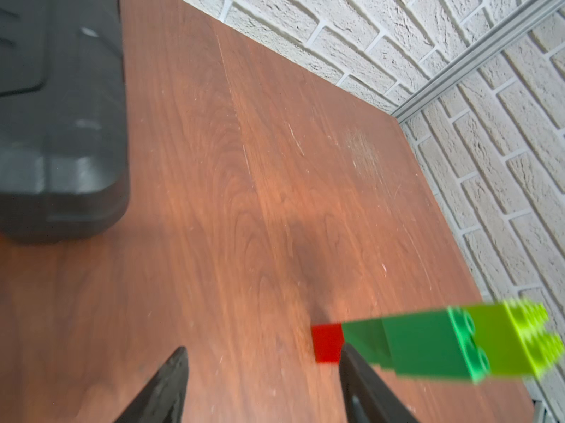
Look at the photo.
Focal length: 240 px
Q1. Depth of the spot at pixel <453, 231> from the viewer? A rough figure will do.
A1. Approximately 659 mm.

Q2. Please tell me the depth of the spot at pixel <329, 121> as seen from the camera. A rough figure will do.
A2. I'd say 450 mm.

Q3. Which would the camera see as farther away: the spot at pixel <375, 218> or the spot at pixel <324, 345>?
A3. The spot at pixel <375, 218> is the more distant one.

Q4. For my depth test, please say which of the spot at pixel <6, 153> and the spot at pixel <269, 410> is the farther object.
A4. The spot at pixel <269, 410> is further.

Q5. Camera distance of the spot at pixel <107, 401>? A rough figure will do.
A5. It's roughly 126 mm from the lens.

